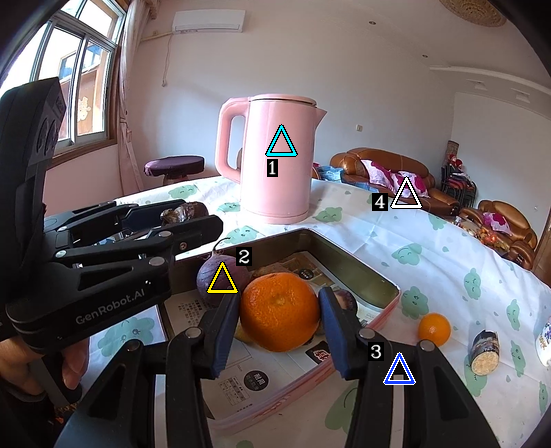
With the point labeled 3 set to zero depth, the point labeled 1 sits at 10.3 inches.
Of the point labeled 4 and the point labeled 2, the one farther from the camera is the point labeled 4.
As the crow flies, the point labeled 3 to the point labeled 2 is 5.9 inches.
